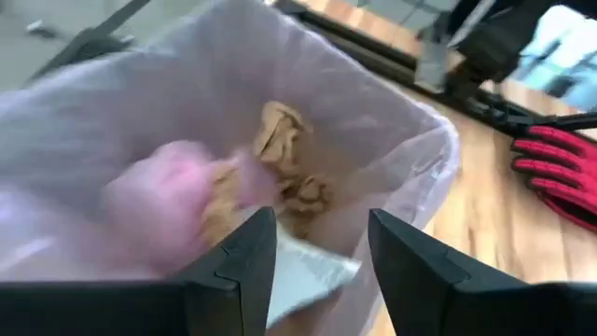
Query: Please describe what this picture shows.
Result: The picture shows a gripper's two dark fingers over a bin lined with a translucent bag, which contains crumpled brown pieces, a pink item and a white item, with a wooden surface and a red ribbed object nearby.
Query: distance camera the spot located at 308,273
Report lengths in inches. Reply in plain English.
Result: The camera sees the spot located at 308,273 at a depth of 6.3 inches.
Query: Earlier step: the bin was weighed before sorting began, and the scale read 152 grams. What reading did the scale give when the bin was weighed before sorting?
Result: The scale read 152 grams.
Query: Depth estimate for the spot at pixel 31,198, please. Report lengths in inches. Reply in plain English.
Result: Seen from the camera, the spot at pixel 31,198 lies at a depth of 5.6 inches.
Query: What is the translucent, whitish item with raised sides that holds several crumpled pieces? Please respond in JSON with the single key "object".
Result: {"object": "bin lined with a plastic bag"}
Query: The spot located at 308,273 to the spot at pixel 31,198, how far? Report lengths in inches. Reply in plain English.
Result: A straight line from the spot located at 308,273 to the spot at pixel 31,198 would be 5.5 inches long.
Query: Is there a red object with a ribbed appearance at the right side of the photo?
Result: Yes, a red object with a ribbed appearance is visible at the right side.
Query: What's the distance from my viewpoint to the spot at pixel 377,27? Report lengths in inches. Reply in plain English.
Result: The distance between the lens and the spot at pixel 377,27 is 25.0 inches.
